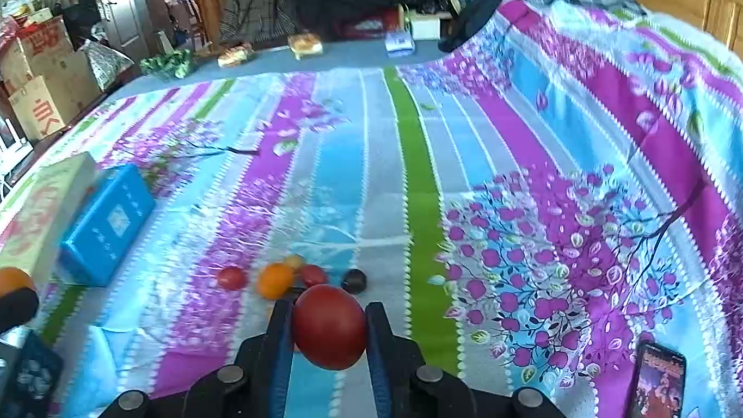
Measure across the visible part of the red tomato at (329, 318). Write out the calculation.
True span: about 3.0 cm
Opposite edges: (329, 284), (329, 369)
Span in the image = 369 - 284 = 85 px
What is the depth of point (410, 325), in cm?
30.0
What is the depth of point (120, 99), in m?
0.963
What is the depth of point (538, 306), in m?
0.284
